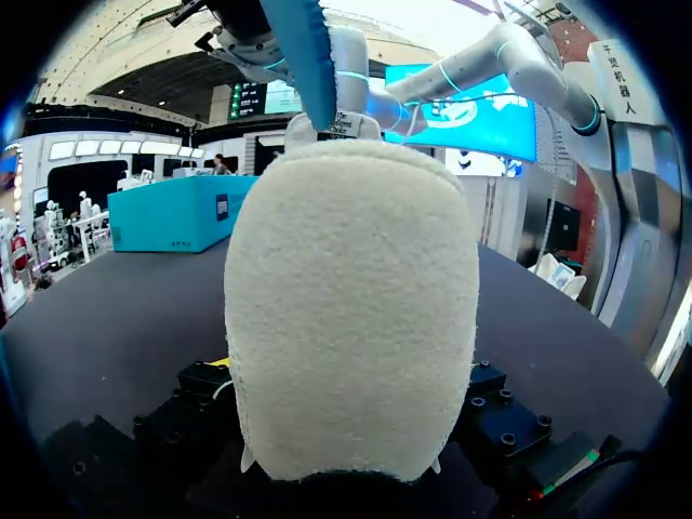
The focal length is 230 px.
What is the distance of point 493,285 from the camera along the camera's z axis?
0.286 metres

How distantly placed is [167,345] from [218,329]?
5.1 centimetres

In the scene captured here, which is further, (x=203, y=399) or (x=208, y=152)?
(x=208, y=152)

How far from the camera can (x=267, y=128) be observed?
5283 mm

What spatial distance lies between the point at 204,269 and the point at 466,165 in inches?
169.52

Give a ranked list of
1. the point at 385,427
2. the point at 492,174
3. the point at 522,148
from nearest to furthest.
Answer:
the point at 385,427 → the point at 522,148 → the point at 492,174

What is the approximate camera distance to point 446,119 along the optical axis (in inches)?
44.80

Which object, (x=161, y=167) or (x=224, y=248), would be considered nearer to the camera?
(x=224, y=248)

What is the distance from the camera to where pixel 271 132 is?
537.0cm

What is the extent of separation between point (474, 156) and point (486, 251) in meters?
3.761

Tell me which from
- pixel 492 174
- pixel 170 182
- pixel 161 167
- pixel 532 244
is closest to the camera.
pixel 170 182

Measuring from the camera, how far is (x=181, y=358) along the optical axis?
0.425ft

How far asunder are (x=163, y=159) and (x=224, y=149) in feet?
6.263

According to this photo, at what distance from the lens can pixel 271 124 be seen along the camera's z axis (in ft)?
17.296

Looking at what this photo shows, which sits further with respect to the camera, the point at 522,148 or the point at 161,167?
the point at 161,167

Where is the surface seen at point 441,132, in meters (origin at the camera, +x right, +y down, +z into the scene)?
(0.623, -0.845, 1.184)

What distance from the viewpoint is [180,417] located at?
4.3 cm

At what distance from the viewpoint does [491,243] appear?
3125 millimetres

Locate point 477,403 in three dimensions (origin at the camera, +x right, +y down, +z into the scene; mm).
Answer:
(42, 43, 53)

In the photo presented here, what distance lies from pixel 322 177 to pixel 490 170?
3993mm

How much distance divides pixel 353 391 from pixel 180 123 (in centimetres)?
781.0

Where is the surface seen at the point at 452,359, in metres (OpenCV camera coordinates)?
(0.024, 0.020, 0.043)

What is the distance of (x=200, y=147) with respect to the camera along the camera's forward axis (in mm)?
5122
